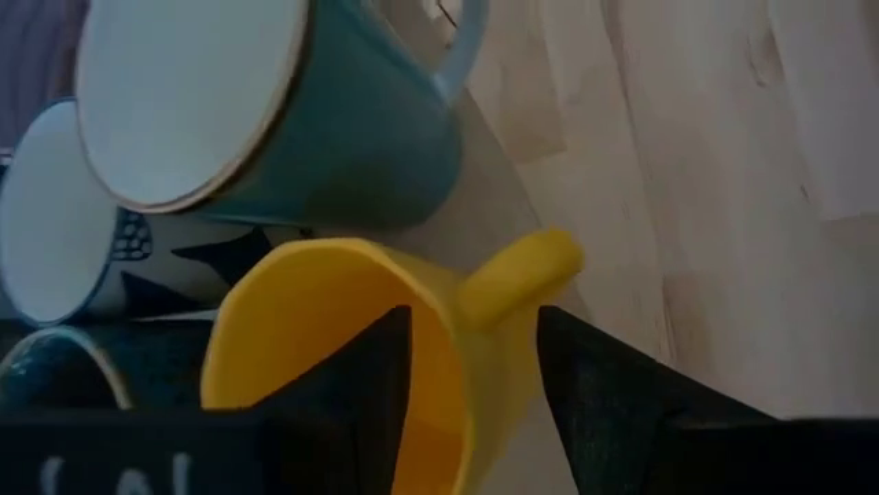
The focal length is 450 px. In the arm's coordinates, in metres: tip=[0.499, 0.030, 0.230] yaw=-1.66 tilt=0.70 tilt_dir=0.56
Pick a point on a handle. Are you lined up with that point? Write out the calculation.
Handle: pixel (522, 268)
Spot straight below the gripper: (506, 329)
Error right in the image ≈ 0.006 m
Error up in the image ≈ 0.017 m
Image right, in the arm's axes = (cos(yaw), sin(yaw)) = (cos(-1.66), sin(-1.66)) = (-0.089, -0.996)
Image up, in the arm's axes = (-sin(yaw), cos(yaw)) = (0.996, -0.089)
Move = error right * image right + error up * image up = 0.006 * (-0.089, -0.996) + 0.017 * (0.996, -0.089) = (0.016, -0.007) m
New position = tip + move = (0.499, 0.030) + (0.016, -0.007) = (0.515, 0.023) m
Distance to move = sqrt(0.016^2 + (-0.007)^2) = 0.017 m
Lined up (within 0.02 m)? 0.017 < 0.02, so yes
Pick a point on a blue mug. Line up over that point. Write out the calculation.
Blue mug: pixel (263, 125)
Spot straight below the gripper: (506, 329)
Error right in the image ≈ -0.042 m
Error up in the image ≈ 0.048 m
Image right, in the arm's axes = (cos(yaw), sin(yaw)) = (cos(-1.66), sin(-1.66)) = (-0.089, -0.996)
Image up, in the arm's axes = (-sin(yaw), cos(yaw)) = (0.996, -0.089)
Move = error right * image right + error up * image up = -0.042 * (-0.089, -0.996) + 0.048 * (0.996, -0.089) = (0.052, 0.038) m
New position = tip + move = (0.499, 0.030) + (0.052, 0.038) = (0.551, 0.068) m
Distance to move = sqrt(0.052^2 + 0.038^2) = 0.064 m
Lined up before the move (within 0.02 m)? 0.064 >= 0.02, so no
